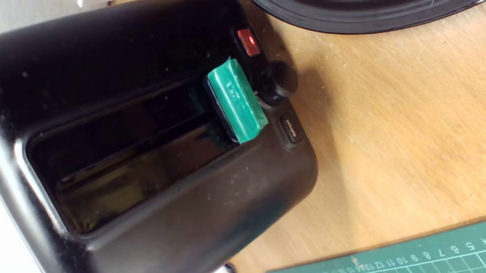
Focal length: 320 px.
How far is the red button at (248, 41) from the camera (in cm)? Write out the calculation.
True size ~ 2.6 cm
Edges: (242, 29), (255, 55)
Apparent size = sqrt((255 - 242)**2 + (55 - 29)**2) = 29 px
Distance = focal length * true size / apparent size = 320 * 2.6 / 29 = 28.7 cm
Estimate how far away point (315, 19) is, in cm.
25.6
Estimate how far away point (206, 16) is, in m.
0.267
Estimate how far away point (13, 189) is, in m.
0.177
